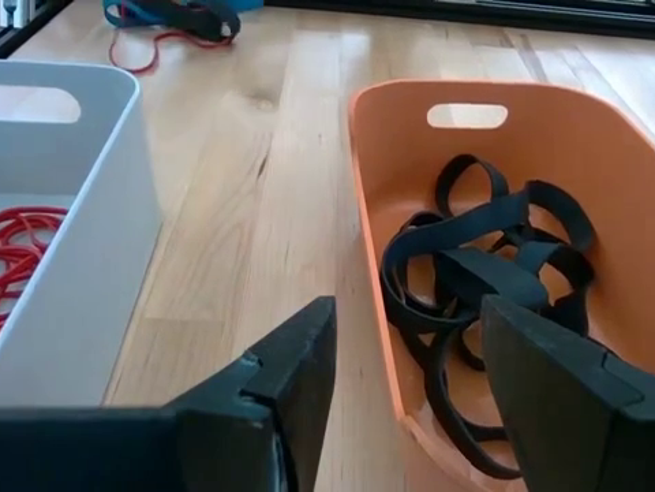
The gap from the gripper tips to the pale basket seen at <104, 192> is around 128 mm.
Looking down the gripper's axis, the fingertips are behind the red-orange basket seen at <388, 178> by 168 mm.
